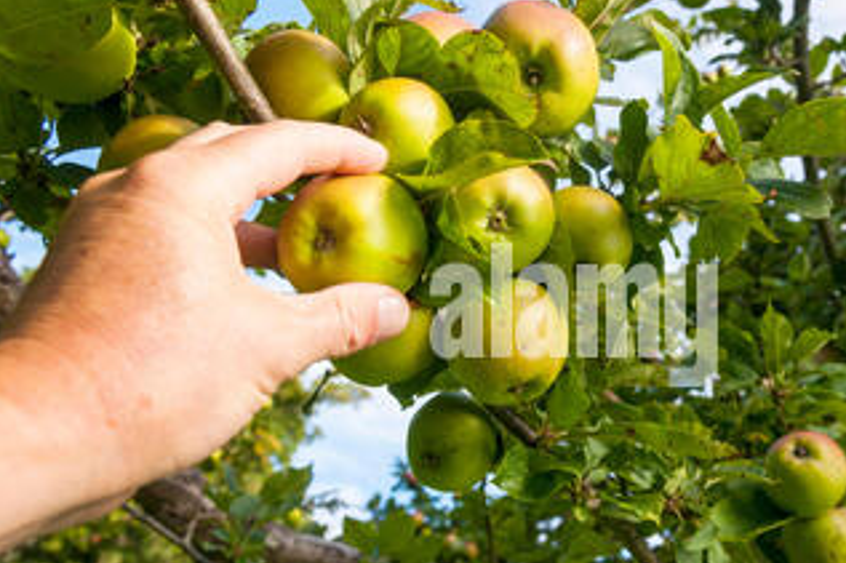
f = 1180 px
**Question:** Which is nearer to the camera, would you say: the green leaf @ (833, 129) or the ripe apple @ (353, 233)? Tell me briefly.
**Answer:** The ripe apple, I think.

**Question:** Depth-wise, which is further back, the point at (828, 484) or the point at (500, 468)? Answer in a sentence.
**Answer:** The point at (828, 484) is further away.

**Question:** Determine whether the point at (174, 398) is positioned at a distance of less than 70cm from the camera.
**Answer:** Yes.

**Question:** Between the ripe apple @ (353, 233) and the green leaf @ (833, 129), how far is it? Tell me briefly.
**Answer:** roughly 24.9cm

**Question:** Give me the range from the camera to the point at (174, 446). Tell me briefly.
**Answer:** Approximately 44.6cm.

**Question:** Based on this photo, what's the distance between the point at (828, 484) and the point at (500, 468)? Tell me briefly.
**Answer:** Best guess: 26.7cm.

